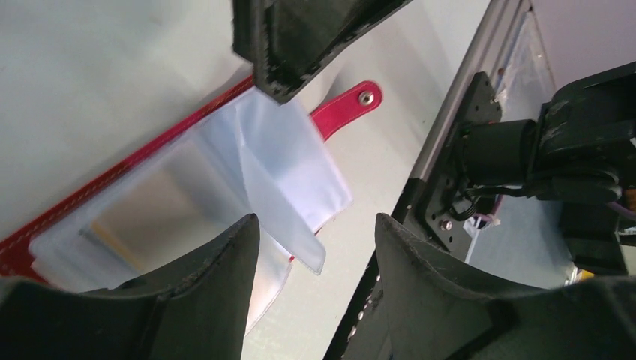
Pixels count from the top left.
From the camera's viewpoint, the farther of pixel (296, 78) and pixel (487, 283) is pixel (296, 78).
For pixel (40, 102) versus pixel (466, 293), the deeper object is pixel (40, 102).
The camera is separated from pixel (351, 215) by 24 centimetres.
